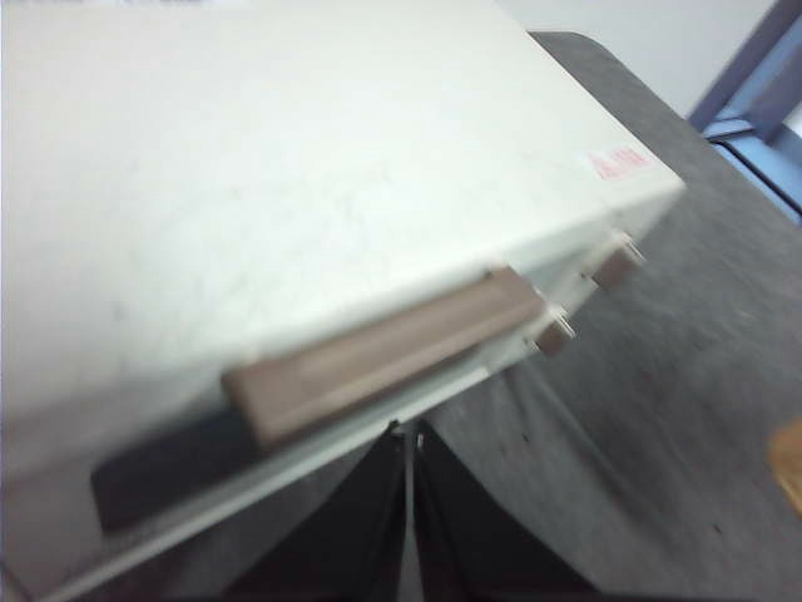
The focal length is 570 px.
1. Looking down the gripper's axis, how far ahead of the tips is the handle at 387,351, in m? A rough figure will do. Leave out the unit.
0.07
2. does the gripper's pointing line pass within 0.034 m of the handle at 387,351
yes
